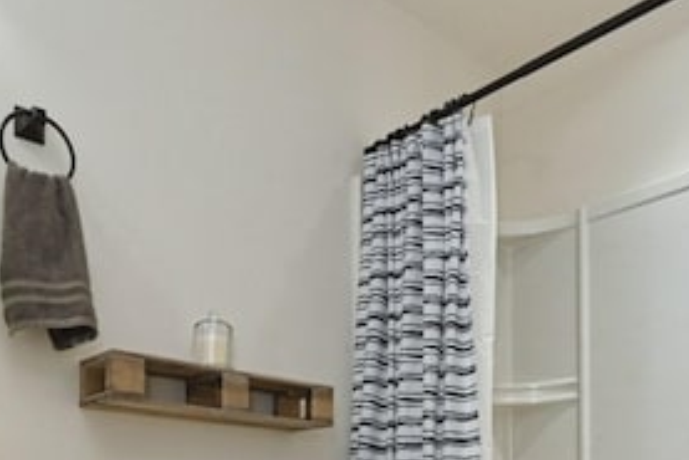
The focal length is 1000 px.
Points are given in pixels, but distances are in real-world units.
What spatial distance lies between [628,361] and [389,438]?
90cm

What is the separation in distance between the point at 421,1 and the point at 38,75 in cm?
149

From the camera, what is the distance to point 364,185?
288cm

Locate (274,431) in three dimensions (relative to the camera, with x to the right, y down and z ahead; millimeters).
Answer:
(-181, 513, 2573)

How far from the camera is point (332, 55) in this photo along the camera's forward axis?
296 centimetres

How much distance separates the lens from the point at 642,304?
10.2 feet

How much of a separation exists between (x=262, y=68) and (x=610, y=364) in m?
1.41

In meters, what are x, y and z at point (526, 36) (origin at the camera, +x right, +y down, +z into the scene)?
(0.61, -0.66, 3.43)

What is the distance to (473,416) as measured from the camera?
2490mm

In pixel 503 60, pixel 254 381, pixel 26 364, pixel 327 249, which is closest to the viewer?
pixel 26 364

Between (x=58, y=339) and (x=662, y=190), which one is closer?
(x=58, y=339)

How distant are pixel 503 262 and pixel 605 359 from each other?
1.65ft

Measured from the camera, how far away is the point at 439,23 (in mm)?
3360

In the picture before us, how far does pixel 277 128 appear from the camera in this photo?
2.73m

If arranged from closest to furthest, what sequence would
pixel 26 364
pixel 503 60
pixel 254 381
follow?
1. pixel 26 364
2. pixel 254 381
3. pixel 503 60

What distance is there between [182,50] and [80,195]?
1.71 feet

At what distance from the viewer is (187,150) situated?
2.45m

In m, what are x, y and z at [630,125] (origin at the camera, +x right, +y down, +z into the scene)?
(0.91, -0.34, 3.29)

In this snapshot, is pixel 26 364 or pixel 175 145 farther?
pixel 175 145

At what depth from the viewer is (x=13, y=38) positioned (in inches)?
81.8

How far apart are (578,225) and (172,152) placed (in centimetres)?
149

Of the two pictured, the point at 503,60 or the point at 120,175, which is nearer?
the point at 120,175

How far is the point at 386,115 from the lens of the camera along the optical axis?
3.13 m
